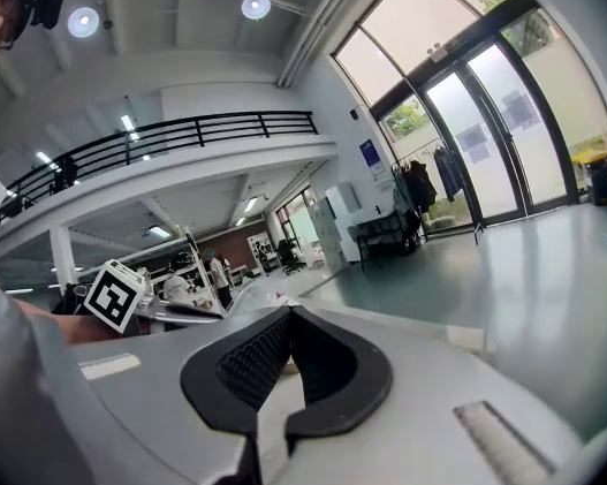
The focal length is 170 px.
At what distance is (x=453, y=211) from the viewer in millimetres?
2466

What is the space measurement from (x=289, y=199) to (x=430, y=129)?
428.4cm

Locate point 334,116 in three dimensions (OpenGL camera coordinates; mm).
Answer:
(710, 2674, -3168)

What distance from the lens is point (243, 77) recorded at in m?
2.891

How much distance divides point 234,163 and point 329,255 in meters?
3.045

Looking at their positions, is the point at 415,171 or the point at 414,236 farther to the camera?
the point at 414,236

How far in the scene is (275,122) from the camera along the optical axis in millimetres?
3199

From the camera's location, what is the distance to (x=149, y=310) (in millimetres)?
176

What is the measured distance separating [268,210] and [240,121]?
3.350 metres

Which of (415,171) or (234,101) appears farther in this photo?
(234,101)

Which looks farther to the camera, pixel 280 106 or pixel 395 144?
pixel 280 106

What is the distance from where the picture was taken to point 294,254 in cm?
596.6

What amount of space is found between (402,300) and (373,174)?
2349 millimetres

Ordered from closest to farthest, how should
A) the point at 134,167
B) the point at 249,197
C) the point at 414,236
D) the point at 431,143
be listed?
the point at 134,167 → the point at 431,143 → the point at 414,236 → the point at 249,197

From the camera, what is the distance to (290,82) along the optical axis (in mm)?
3385

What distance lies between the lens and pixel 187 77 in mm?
2303

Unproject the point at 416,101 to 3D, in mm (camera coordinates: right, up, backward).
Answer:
(1932, 2258, -2080)

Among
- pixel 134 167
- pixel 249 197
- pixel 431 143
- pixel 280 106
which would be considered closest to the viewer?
pixel 134 167

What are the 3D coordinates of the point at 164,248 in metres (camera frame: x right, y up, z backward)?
(-2.121, -0.136, -2.217)

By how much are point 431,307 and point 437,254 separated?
4.042ft

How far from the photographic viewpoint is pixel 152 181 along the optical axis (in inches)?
75.69

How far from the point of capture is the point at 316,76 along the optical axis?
298.2 cm

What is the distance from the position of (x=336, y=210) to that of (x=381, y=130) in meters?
1.848
